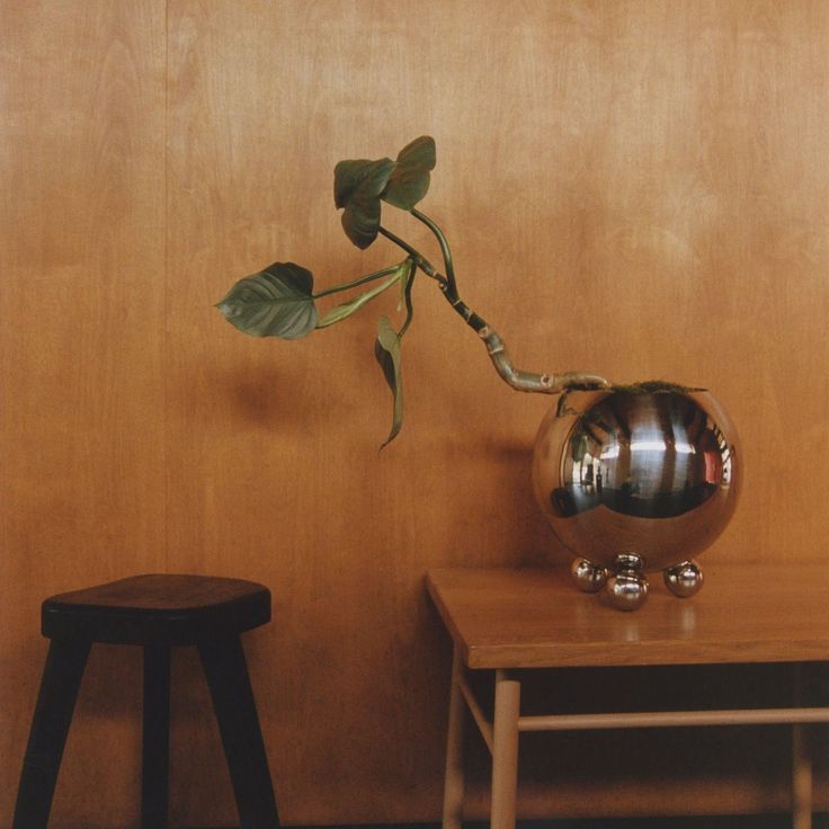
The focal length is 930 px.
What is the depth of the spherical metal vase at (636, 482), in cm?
133.2
